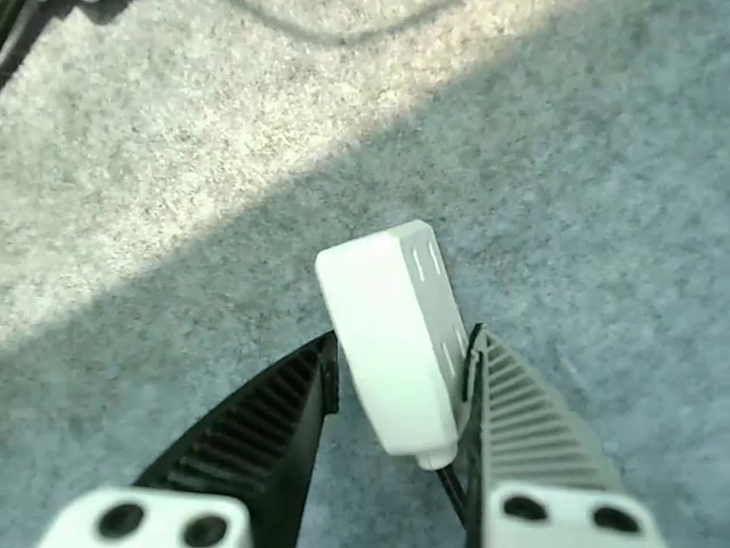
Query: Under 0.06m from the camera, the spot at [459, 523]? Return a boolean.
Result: false
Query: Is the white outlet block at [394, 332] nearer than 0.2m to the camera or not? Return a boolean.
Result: true
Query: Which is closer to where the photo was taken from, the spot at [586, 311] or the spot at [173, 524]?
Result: the spot at [173, 524]
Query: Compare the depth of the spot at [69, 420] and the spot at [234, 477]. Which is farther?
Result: the spot at [69, 420]
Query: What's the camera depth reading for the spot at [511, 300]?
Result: about 0.133m
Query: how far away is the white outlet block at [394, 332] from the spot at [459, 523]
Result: about 0.066m
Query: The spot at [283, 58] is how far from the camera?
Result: about 0.132m
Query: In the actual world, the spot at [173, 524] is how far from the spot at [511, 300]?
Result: about 0.093m
